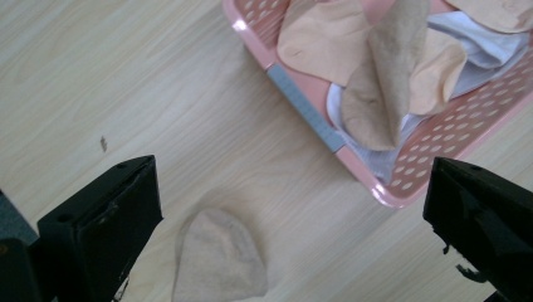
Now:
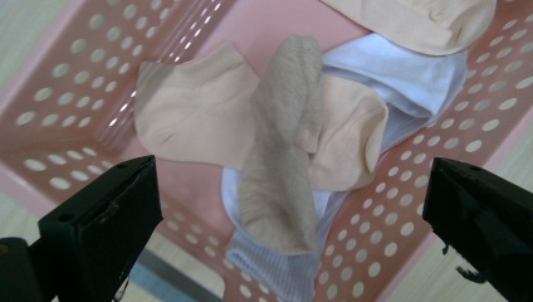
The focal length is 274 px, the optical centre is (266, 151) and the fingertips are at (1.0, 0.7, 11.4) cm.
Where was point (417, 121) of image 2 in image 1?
[486, 75]
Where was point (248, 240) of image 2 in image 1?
[344, 135]
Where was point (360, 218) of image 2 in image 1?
[429, 138]
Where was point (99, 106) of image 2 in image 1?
[263, 15]
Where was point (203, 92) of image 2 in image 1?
[330, 26]
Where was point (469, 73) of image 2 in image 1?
[529, 48]
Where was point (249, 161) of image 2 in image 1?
[355, 79]
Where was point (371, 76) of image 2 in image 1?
[459, 30]
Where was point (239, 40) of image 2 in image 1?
out of view
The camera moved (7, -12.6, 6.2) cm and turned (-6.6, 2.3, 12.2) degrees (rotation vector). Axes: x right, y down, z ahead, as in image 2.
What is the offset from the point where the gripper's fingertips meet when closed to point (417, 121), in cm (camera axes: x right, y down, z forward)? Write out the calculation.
Same point in image 1: (486, 75)
Lens distortion: small
Without the rotation = (486, 75) rotated by (6.6, -2.3, -12.2) degrees = (454, -3)
Shift in y = -3 - 121 = -124 px
Pixels from centre = -3 - 151 = -154 px
Depth = (focal length × move down - pixels from centre × move ahead) / shift = (274 × (-12.6) - (-154) × 6.2) / (-124) = (-3452.4 - (-954.8)) / (-124) = -2497.6 / (-124) = 20.1 cm
Right of the camera ≈ 11.2 cm
Down from the camera ≈ -2.2 cm
Offset = (right, down, depth) - fingertips = (11.2, -2.2, 20.1) - (1.0, 0.7, 11.4) = (10.2, -2.9, 8.7) cm
If I closed now, would that point be between the fingertips? no
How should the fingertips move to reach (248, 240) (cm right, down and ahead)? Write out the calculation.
Same point in image 1: (344, 135)
Lens distortion: small
Without the rotation = (344, 135) rotated by (6.6, -2.3, -12.2) degrees = (325, 88)
Shift in y = 88 - 240 = -152 px
Pixels from centre = 88 - 151 = -63 px
Depth = (focal length × move down - pixels from centre × move ahead) / shift = (274 × (-12.6) - (-63) × 6.2) / (-152) = (-3452.4 - (-390.6)) / (-152) = -3061.8 / (-152) = 20.1 cm
Right of the camera = (x - centre x) × depth / focal length = (248 - 266) × 20.1 / 274 = -1.3 cm
Down from the camera = (y - centre y) × depth / focal length = (240 - 151) × 20.1 / 274 = 6.5 cm
Offset = (right, down, depth) - fingertips = (-1.3, 6.5, 20.1) - (1.0, 0.7, 11.4) = (-2.3, 5.8, 8.7) cm
If I closed now, would that point be between the fingertips? no
